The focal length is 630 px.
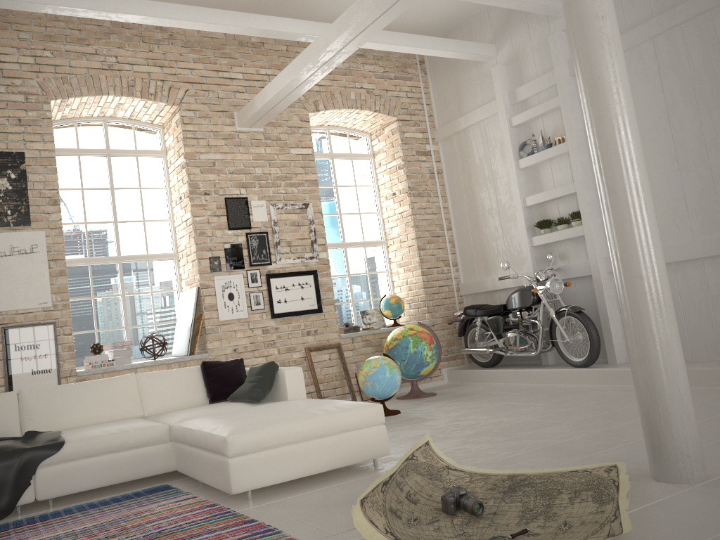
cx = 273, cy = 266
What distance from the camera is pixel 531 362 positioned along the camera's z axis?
25.7 feet

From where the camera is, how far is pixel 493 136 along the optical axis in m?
8.17

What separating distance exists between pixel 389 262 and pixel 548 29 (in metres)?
3.60

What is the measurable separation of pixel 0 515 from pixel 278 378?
2.24 meters

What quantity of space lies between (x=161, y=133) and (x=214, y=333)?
267 centimetres

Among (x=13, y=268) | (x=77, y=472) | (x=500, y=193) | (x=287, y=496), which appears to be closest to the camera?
(x=287, y=496)

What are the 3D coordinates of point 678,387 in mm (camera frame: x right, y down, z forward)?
(1971, 589, 3054)

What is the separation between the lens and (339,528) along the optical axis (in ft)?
9.92

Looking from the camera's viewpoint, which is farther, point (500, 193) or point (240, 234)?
point (500, 193)

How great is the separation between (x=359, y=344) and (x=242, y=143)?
9.52 ft

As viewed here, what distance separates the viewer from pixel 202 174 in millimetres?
7338

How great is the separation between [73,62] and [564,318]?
19.8 feet

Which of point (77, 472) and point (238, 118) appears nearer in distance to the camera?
point (77, 472)

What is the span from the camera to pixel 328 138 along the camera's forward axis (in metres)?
9.04

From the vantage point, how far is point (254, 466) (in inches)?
146

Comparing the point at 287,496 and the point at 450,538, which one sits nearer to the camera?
the point at 450,538

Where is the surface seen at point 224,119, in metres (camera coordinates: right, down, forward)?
(-0.59, -1.77, 7.57)

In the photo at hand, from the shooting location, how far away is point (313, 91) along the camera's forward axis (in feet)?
27.0

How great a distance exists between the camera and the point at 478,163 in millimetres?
8437

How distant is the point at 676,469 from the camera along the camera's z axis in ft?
9.94

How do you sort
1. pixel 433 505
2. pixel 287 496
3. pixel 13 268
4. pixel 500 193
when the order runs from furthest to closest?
pixel 500 193, pixel 13 268, pixel 287 496, pixel 433 505

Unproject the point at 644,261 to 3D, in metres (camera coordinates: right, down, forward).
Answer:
(1.85, -0.03, 3.12)

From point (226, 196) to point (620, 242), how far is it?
488cm
